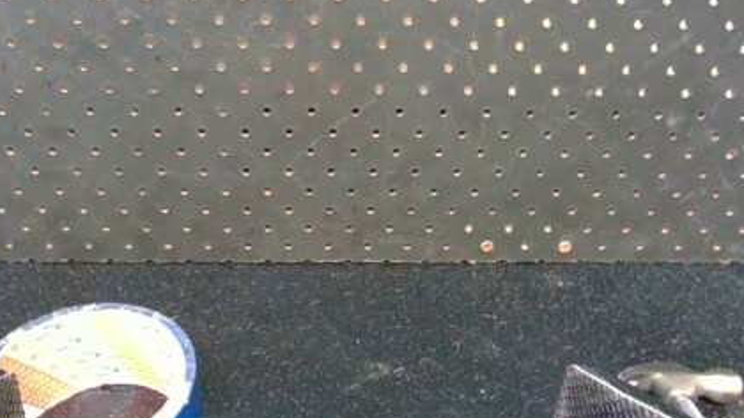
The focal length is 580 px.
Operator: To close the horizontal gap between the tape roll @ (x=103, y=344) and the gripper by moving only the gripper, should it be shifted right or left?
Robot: Left.
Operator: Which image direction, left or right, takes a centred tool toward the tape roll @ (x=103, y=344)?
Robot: Left.
